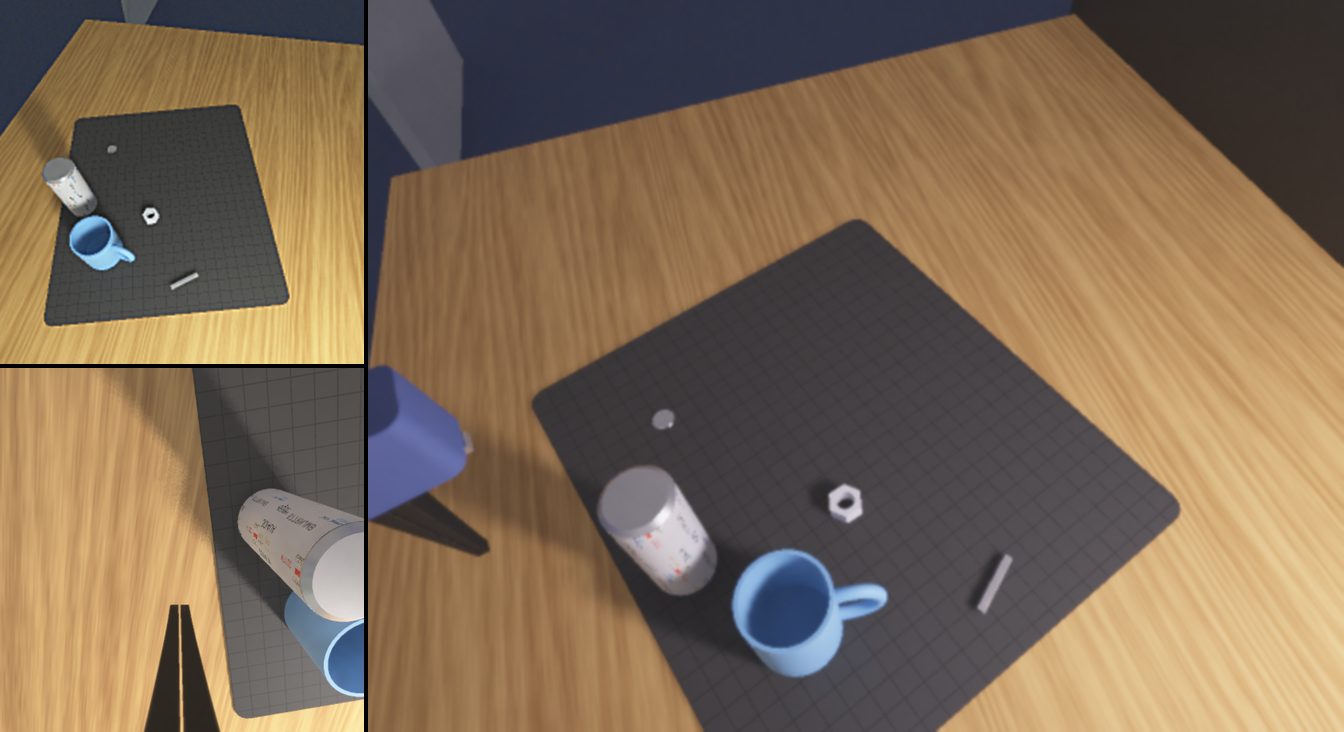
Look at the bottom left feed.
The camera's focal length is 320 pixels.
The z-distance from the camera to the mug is eleven inches.
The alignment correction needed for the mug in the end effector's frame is six inches right and four inches down.
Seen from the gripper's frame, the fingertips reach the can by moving three inches right, one inch up and one inch forward.
